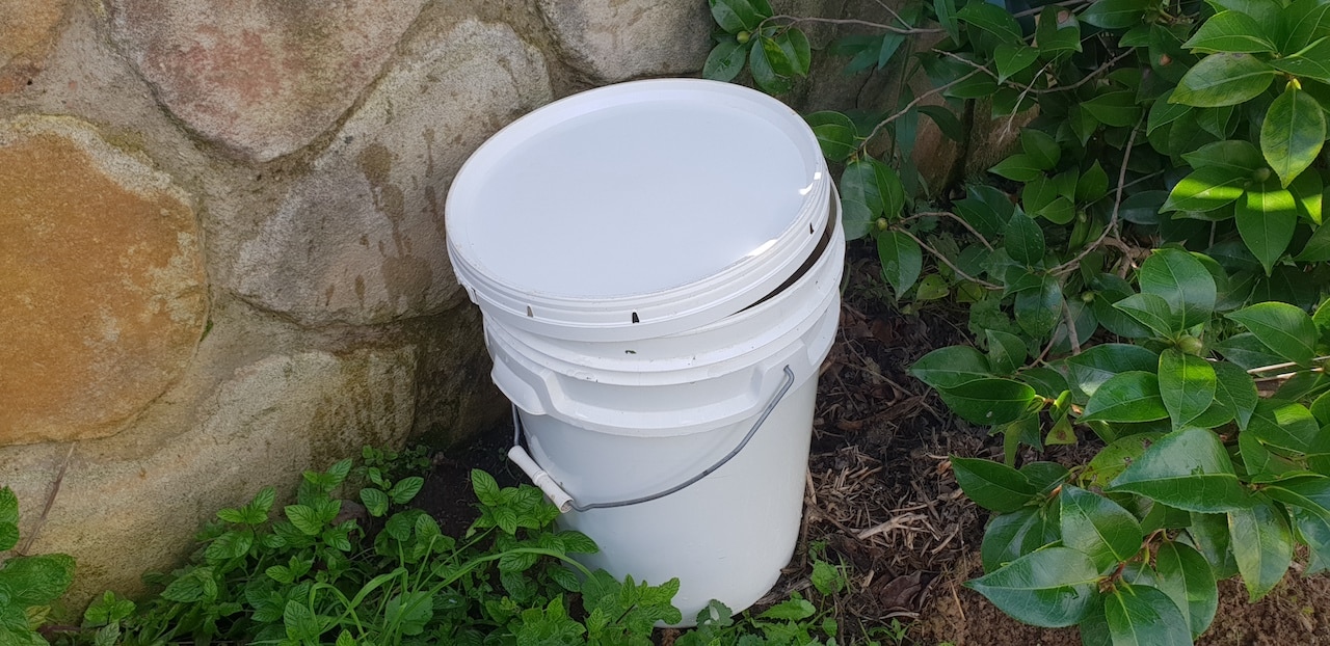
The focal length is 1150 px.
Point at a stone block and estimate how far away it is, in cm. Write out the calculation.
Position in the image: (391, 185)
Opposite edges: (290, 315), (511, 28)
Apparent span = √((511 - 290)² + (315 - 28)²) = 362 px
True span ≈ 32.5 cm
Distance from the camera = focal length × true span / apparent span = 1150 × 32.5 / 362 = 103.2 cm
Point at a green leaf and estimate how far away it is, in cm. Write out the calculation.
Position in the image: (1187, 474)
Opposite edges: (1128, 466), (1241, 484)
Apparent span = √((1241 - 1128)² + (484 - 466)²) = 114 px
True span ≈ 6.7 cm
Distance from the camera = focal length × true span / apparent span = 1150 × 6.7 / 114 = 67.6 cm
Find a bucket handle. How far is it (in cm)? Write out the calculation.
Position in the image: (573, 504)
Opposite edges: (535, 483), (793, 384)
Apparent span = √((793 - 535)² + (483 - 384)²) = 276 px
True span ≈ 25.3 cm
Distance from the camera = focal length × true span / apparent span = 1150 × 25.3 / 276 = 105.4 cm
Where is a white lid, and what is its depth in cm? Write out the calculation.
Position in the image: (637, 210)
Opposite edges: (449, 247), (826, 173)
Apparent span = √((826 - 449)² + (247 - 173)²) = 384 px
True span ≈ 30.9 cm
Distance from the camera = focal length × true span / apparent span = 1150 × 30.9 / 384 = 92.5 cm
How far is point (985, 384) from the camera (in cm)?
88.9
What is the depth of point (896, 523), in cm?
124.3
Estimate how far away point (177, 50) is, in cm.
87.4
